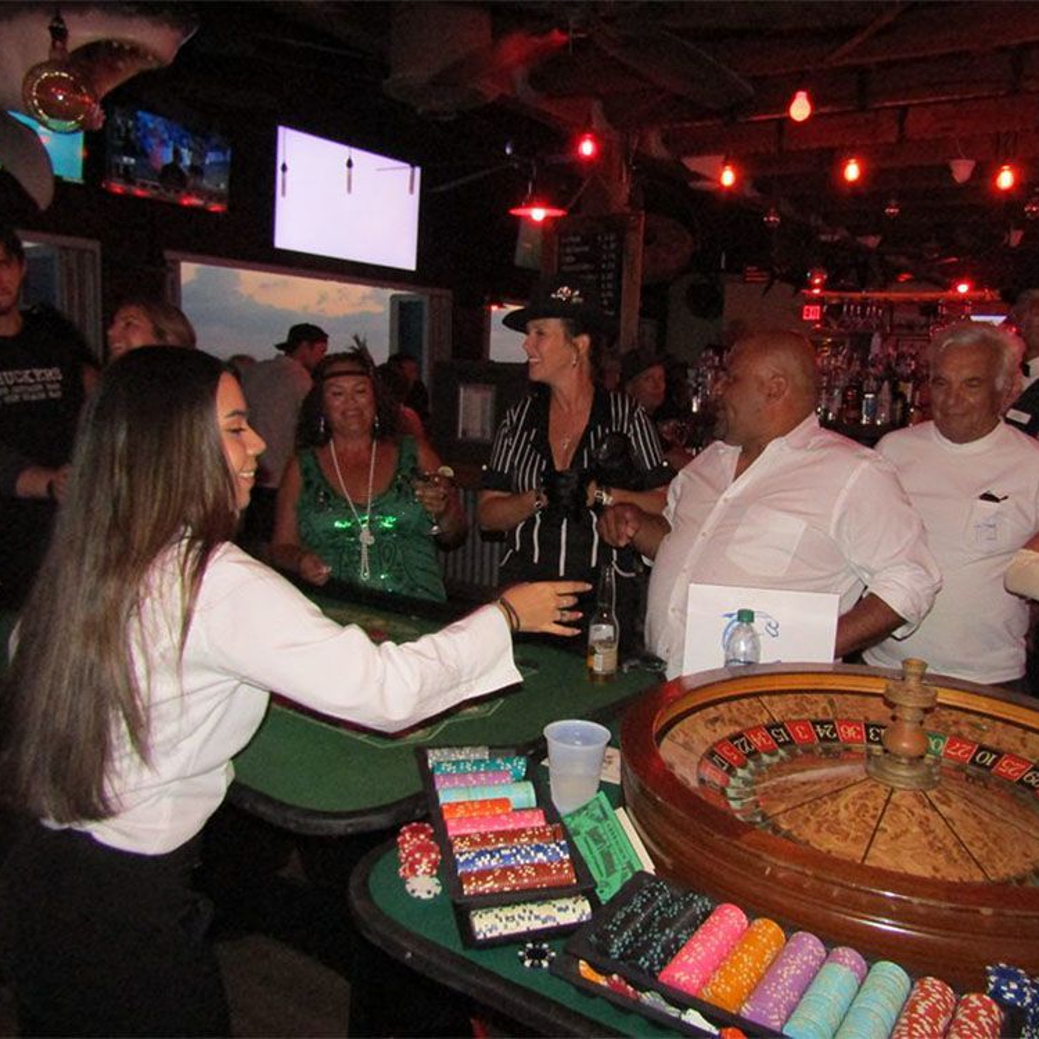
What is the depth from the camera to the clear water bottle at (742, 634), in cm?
163.6
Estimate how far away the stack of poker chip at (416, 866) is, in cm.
118.3
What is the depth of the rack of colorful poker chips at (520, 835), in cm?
115.7
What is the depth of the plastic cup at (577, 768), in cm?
134.3
